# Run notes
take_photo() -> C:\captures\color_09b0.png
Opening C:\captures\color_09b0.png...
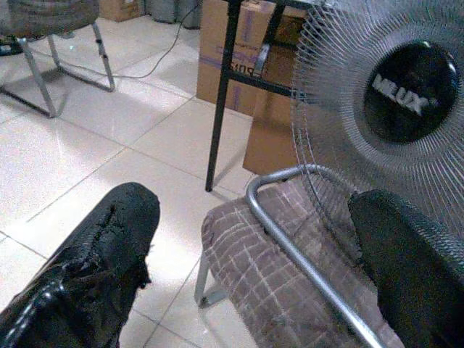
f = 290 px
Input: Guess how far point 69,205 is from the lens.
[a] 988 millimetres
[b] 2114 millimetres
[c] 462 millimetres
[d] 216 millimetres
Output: a
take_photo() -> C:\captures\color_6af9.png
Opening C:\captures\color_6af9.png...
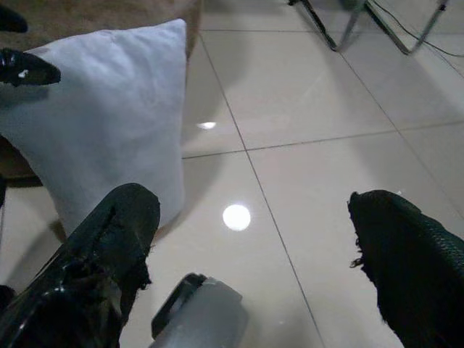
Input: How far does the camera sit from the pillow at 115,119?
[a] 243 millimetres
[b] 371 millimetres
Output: b
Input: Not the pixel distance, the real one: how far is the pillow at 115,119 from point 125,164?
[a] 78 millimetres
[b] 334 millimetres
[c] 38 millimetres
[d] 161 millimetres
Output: a
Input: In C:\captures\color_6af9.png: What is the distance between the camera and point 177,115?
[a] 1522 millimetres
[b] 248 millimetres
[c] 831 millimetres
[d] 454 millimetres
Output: d
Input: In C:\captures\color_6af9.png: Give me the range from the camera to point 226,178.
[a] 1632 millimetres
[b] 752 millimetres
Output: b
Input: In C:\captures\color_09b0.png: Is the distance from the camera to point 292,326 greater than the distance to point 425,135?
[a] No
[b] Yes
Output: b
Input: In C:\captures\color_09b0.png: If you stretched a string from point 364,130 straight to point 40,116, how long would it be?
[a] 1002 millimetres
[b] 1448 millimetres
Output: b
